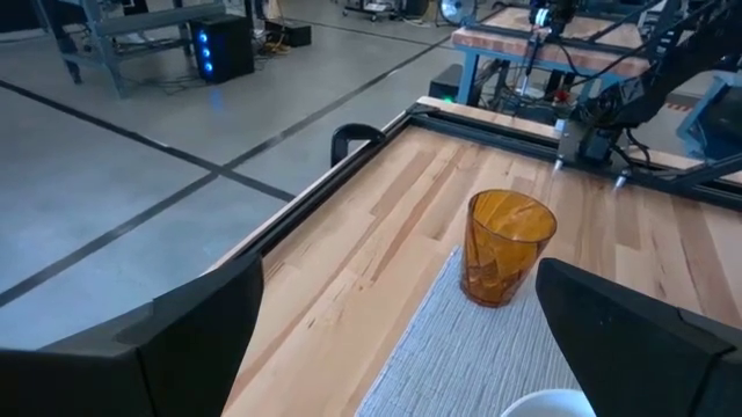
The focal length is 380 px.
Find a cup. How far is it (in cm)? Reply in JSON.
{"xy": [503, 246], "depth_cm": 37.7}
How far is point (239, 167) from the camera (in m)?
2.34
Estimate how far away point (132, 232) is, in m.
1.81
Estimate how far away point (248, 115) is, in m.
2.95
